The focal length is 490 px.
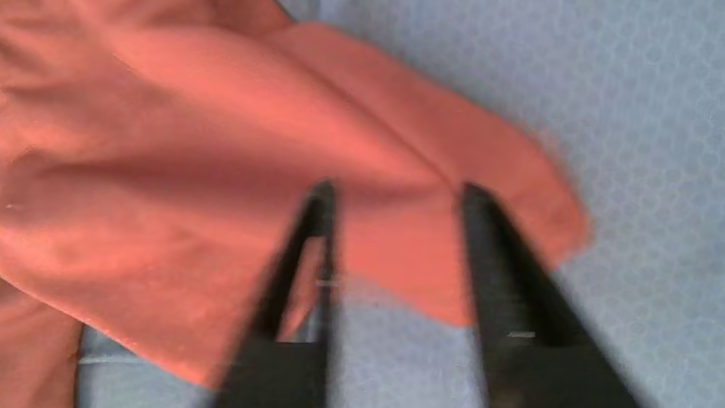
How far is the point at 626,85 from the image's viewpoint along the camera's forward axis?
195 millimetres

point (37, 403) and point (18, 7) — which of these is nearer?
point (18, 7)

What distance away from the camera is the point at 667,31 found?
18.5 centimetres

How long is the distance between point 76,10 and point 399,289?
19.2 centimetres

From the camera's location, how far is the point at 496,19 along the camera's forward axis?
20.2 centimetres

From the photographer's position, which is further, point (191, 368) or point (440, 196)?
point (191, 368)

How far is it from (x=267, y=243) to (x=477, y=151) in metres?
0.096

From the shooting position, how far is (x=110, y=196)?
22.2cm

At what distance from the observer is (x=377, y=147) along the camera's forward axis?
0.638ft

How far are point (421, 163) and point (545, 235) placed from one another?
0.061 meters

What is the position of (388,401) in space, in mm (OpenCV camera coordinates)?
(13, 101, 251)

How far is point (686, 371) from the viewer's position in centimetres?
20.7

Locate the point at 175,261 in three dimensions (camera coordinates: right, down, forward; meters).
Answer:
(-0.092, 0.028, 0.240)

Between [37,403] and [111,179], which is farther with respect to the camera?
[37,403]

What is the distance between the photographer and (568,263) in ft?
0.729

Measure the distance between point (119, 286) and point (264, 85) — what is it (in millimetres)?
133

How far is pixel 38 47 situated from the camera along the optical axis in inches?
8.93

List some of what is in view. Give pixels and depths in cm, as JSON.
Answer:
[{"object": "garment", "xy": [172, 151], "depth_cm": 22.2}]
